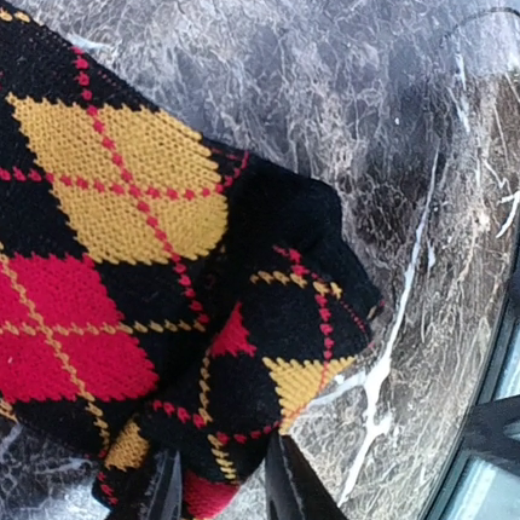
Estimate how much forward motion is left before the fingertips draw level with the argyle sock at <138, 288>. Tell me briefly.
The argyle sock at <138, 288>: 1.4 cm.

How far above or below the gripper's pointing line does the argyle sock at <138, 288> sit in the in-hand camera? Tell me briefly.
A correction of 4.0 cm up.

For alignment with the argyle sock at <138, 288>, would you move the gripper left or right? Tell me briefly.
Left.

